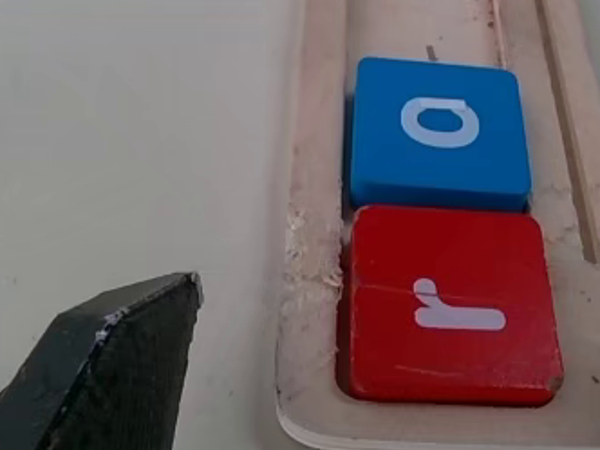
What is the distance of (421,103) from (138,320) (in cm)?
6.7

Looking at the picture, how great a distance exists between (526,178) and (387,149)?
0.024 m

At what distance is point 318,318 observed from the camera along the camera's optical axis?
0.103 meters

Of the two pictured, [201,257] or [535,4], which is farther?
[535,4]

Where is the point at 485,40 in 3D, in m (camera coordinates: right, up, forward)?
(0.038, 0.038, 0.144)

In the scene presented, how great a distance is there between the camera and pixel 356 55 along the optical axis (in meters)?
0.139

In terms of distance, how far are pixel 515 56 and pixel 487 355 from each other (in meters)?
0.069

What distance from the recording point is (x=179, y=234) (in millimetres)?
115

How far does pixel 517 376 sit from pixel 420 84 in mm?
57

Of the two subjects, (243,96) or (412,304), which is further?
(243,96)

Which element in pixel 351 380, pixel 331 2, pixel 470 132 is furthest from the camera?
pixel 331 2

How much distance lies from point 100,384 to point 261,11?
9.5 centimetres

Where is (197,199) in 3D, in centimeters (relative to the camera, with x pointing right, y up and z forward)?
(-1.6, 0.4, 11.8)

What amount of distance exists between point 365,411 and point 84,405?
0.042m

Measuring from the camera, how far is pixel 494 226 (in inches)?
4.35

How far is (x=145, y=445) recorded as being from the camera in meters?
0.082

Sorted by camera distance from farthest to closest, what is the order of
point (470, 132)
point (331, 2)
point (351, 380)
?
point (331, 2), point (470, 132), point (351, 380)

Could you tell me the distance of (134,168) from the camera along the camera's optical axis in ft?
0.399

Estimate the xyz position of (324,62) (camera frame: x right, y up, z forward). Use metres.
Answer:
(0.005, 0.030, 0.135)

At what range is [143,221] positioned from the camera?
11.6 cm

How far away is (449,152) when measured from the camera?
119 millimetres

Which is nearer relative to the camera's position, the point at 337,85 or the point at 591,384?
the point at 591,384

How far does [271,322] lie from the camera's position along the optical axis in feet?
0.358
